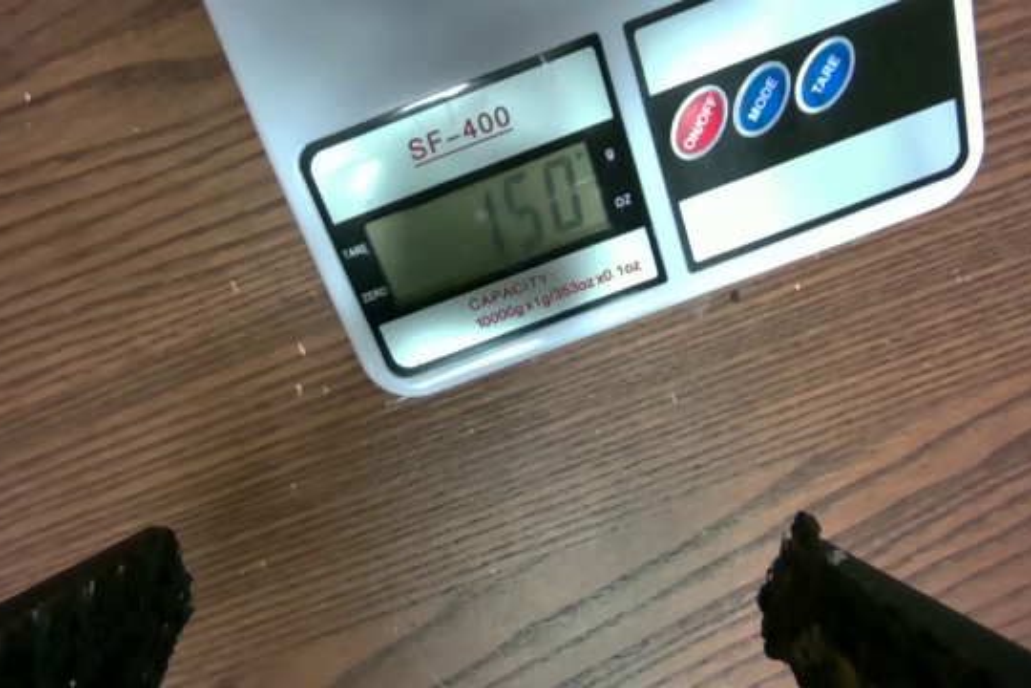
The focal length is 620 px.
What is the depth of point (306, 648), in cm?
17.6
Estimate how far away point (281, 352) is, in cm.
16.0
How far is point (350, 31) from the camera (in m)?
0.126
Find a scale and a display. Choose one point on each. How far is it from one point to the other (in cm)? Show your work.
Scale: at (558, 161), depth ≈ 13.5 cm
Display: at (474, 232), depth ≈ 13.8 cm
Gap across the image ≈ 2.4 cm
Depth gap = 13.8 - 13.5 = 0.3 cm
Total distance = √(gap across the image² + depth gap²) = √(2.4² + 0.3²) = 2.4 cm
